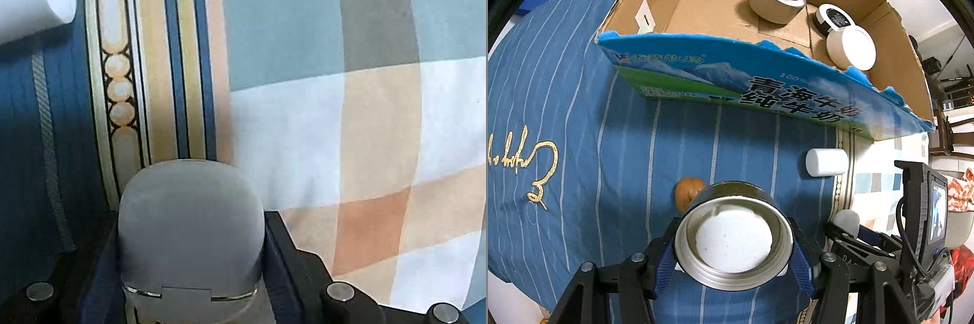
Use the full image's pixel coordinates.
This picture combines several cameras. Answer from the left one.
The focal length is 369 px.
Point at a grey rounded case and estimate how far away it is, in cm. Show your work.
Position in the image: (190, 247)
Endpoints: (118, 243), (263, 243)
Size in pixels = 263 − 118 = 145 px
Actual size ≈ 4.2 cm
Distance from the camera = focal length × actual size / size in pixels = 369 × 4.2 / 145 = 10.7 cm
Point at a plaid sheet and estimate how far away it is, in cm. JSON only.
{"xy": [430, 19], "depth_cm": 10.5}
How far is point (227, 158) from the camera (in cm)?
11.6
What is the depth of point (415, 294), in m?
0.126
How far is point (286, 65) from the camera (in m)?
0.110
